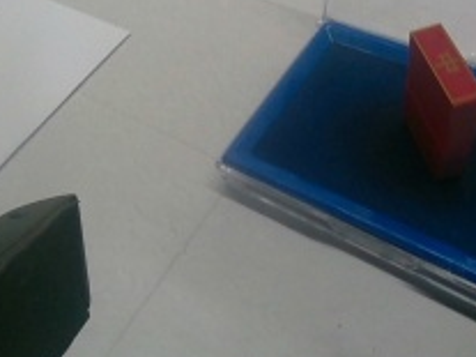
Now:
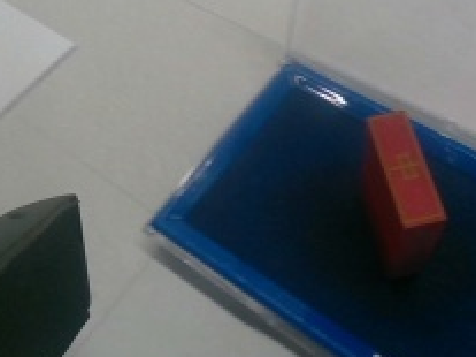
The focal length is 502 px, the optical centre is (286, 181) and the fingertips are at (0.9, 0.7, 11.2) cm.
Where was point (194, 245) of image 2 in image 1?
[262, 172]
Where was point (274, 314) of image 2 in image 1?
[339, 220]
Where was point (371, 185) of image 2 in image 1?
[415, 97]
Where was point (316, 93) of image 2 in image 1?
[353, 46]
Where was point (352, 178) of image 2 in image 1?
[395, 106]
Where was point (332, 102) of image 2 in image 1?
[368, 52]
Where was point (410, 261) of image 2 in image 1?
[456, 157]
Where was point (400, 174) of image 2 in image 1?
[444, 68]
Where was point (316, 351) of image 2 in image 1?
[378, 250]
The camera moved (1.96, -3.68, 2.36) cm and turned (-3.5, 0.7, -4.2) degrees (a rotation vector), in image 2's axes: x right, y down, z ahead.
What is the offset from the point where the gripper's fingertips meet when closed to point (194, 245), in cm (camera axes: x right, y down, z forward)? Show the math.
Same point in image 1: (262, 172)
Lens distortion: small
Corrected for the turn = (262, 172) rotated by (3.5, -0.7, 4.2) degrees = (258, 139)
Parallax in y = 139 − 245 = -106 px
Pixels from centre = 139 − 181 = -42 px
Depth = (focal length × move down − pixels from centre × move ahead) / parallax = (502 × (-3.68) − (-42) × 2.36) / (-106) = (-1847.36 − (-99.12)) / (-106) = -1748.24 / (-106) = 16.5 cm
Right of the camera = (x − centre x) × depth / focal length = (194 − 286) × 16.5 / 502 = -3.0 cm
Down from the camera = (y − centre y) × depth / focal length = (245 − 181) × 16.5 / 502 = 2.1 cm
From the fingertips = (right, down, depth) − fingertips = (-3.0, 2.1, 16.5) − (0.9, 0.7, 11.2) = (-3.9, 1.4, 5.3) cm
Between the fingers? no
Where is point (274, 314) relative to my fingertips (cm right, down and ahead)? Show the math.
Same point in image 1: (339, 220)
Lens distortion: small
Corrected for the turn = (339, 220) rotated by (3.5, -0.7, 4.2) degrees = (331, 193)
Parallax in y = 193 − 314 = -121 px
Pixels from centre = 193 − 181 = 12 px
Depth = (focal length × move down − pixels from centre × move ahead) / parallax = (502 × (-3.68) − 12 × 2.36) / (-121) = (-1847.36 − 28.32) / (-121) = -1875.68 / (-121) = 15.5 cm
Right of the camera = (x − centre x) × depth / focal length = (274 − 286) × 15.5 / 502 = -0.4 cm
Down from the camera = (y − centre y) × depth / focal length = (314 − 181) × 15.5 / 502 = 4.1 cm
From the fingertips = (right, down, depth) − fingertips = (-0.4, 4.1, 15.5) − (0.9, 0.7, 11.2) = (-1.3, 3.4, 4.3) cm
Between the fingers? no
